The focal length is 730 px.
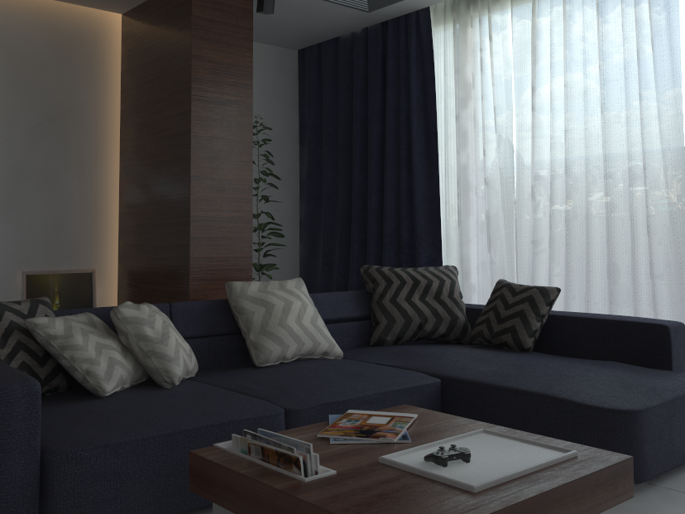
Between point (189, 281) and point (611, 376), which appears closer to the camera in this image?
point (611, 376)

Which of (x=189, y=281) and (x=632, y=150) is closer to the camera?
(x=632, y=150)

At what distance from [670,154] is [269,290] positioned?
228 centimetres

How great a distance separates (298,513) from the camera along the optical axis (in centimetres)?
161

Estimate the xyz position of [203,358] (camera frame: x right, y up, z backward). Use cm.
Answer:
(-64, -46, -343)

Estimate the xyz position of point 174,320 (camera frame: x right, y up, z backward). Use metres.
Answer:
(-0.76, -0.29, -3.36)

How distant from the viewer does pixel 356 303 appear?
4.12 meters

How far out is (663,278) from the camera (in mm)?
3979

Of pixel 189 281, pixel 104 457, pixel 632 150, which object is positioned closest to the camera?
pixel 104 457

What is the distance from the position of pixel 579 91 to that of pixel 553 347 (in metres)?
1.61

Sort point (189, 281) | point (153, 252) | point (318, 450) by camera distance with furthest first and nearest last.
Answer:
1. point (153, 252)
2. point (189, 281)
3. point (318, 450)

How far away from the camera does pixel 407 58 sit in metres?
5.34

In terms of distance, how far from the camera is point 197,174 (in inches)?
177

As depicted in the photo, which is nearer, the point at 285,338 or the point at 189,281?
the point at 285,338

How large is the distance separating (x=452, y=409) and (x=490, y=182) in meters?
2.06

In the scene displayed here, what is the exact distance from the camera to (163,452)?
2332mm

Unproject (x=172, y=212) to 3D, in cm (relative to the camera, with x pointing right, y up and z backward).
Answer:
(-108, 29, -465)

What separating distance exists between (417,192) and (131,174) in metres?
2.02

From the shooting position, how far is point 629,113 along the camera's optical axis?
160 inches

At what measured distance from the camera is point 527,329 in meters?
3.68

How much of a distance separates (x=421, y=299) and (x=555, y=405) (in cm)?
137

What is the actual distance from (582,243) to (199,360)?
236cm

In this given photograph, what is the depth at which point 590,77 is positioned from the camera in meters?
4.27
